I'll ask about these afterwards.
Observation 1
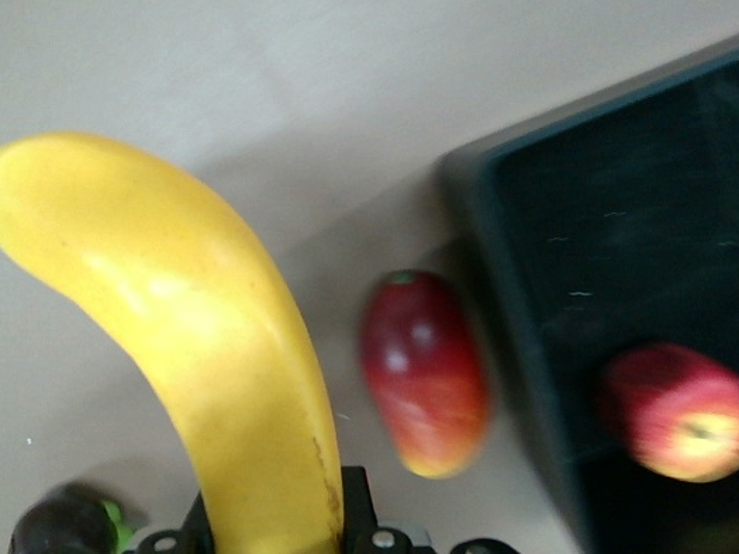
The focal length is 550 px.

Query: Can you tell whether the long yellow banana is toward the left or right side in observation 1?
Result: left
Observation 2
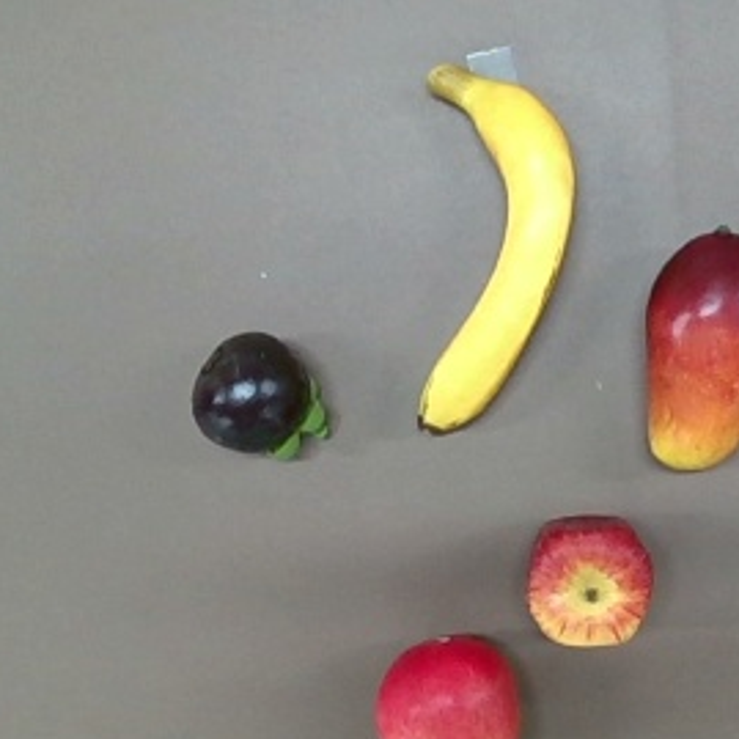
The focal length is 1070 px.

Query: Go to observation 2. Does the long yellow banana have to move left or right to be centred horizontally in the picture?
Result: left
